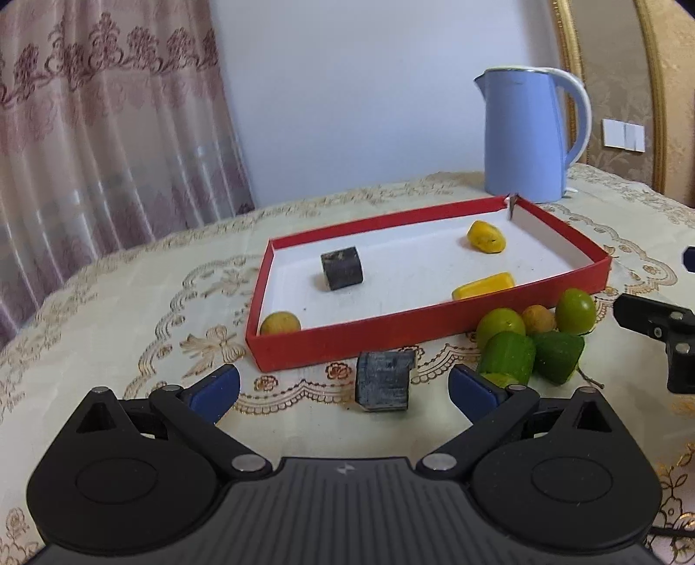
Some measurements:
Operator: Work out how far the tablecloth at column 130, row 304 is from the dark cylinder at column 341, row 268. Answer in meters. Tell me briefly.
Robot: Around 0.304 m.
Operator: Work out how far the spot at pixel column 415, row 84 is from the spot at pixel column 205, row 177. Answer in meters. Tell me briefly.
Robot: About 0.875 m.
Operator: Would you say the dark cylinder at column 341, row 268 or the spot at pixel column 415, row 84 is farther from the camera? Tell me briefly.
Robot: It would be the spot at pixel column 415, row 84.
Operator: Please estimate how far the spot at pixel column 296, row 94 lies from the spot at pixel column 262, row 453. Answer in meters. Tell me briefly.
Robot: The distance is about 1.269 m.
